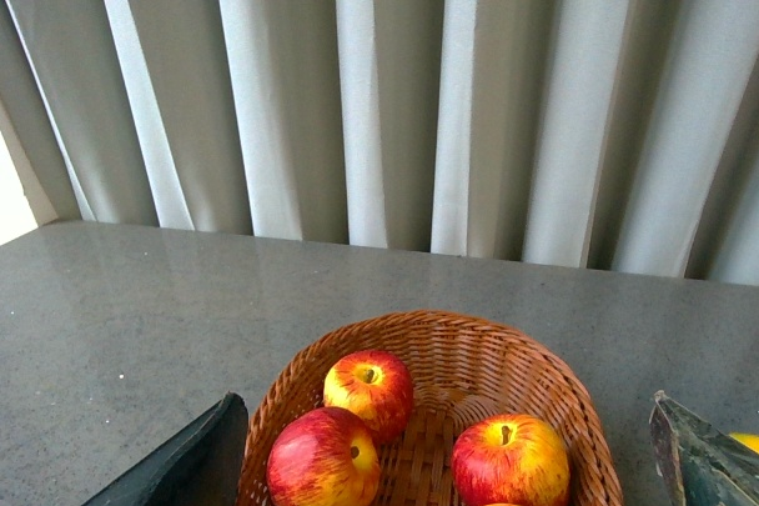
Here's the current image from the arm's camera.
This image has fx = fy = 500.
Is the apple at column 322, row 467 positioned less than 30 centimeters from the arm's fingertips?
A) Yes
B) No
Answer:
A)
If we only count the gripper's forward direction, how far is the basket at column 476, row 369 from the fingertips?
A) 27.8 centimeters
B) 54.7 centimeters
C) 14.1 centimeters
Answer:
A)
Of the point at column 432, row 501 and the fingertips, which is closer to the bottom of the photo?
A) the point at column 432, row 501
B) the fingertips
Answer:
A)
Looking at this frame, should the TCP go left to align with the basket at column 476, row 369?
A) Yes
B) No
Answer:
B)
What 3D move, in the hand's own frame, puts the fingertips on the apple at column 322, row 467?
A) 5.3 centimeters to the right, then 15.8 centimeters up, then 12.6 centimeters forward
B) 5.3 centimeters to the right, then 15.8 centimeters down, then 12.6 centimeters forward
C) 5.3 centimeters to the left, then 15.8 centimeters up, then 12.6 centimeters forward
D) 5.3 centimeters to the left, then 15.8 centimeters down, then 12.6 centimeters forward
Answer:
D)
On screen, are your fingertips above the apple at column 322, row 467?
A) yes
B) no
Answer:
A)
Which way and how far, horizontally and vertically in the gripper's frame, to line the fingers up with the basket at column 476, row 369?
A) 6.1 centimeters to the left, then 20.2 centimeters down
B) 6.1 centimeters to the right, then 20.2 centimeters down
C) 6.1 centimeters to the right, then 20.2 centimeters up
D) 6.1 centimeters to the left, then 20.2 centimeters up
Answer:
B)
